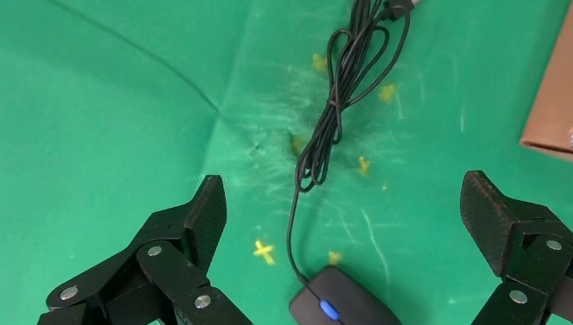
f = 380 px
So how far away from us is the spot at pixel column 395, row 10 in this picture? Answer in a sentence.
The picture puts the spot at pixel column 395, row 10 at a depth of 0.263 m.
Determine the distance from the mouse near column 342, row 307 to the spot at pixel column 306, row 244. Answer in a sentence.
The vector from the mouse near column 342, row 307 to the spot at pixel column 306, row 244 has a length of 0.057 m.
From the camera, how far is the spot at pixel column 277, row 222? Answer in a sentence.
The spot at pixel column 277, row 222 appears at a camera distance of 0.286 m.
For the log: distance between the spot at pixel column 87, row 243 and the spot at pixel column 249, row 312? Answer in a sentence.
The spot at pixel column 87, row 243 and the spot at pixel column 249, row 312 are 0.127 m apart.
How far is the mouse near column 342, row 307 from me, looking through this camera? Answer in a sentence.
In camera coordinates, the mouse near column 342, row 307 has a depth of 0.291 m.
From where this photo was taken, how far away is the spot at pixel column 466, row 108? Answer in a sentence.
The range from the camera to the spot at pixel column 466, row 108 is 0.293 m.
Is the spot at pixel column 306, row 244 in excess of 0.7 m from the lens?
No
